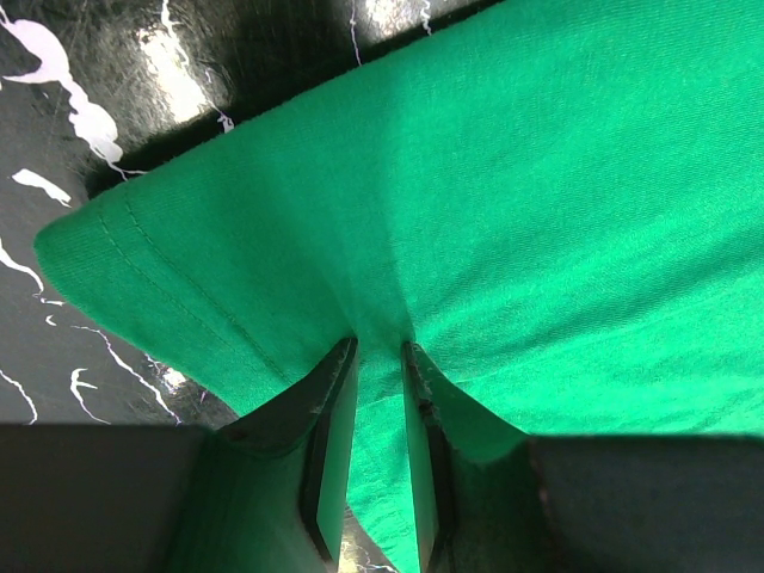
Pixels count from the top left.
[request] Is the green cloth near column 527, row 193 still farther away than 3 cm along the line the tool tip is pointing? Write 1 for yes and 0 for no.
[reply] 0
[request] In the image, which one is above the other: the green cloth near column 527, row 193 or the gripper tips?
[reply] The green cloth near column 527, row 193.
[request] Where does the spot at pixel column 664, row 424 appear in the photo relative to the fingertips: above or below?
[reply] Below.
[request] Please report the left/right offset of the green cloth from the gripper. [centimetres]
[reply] Right: 3.9 cm.
